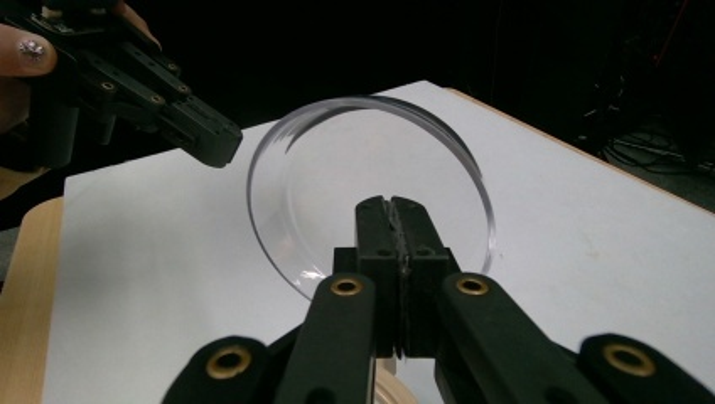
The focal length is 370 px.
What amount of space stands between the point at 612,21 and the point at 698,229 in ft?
4.239

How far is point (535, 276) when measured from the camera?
27.1 cm

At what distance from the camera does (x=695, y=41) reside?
134.4 centimetres

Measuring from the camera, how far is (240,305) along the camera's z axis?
0.266m

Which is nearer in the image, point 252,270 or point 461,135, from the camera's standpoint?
point 252,270

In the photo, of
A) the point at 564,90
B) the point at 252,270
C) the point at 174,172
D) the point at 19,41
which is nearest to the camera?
the point at 19,41

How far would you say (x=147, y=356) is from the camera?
0.782 feet

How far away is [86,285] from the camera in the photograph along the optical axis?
28.7 cm

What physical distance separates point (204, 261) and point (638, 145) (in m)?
1.915

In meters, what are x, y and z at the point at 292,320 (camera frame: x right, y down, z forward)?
(-0.045, 0.083, 0.255)

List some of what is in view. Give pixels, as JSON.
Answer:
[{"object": "disc", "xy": [371, 194]}]

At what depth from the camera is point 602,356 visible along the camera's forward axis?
0.054 m

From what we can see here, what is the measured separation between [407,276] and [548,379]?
3.4cm

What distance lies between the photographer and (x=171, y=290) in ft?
0.917

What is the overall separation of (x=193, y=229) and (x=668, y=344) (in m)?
0.364

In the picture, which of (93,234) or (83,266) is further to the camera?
(93,234)

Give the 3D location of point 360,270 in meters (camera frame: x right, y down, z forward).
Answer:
(0.001, 0.015, 0.080)

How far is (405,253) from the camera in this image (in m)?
0.083
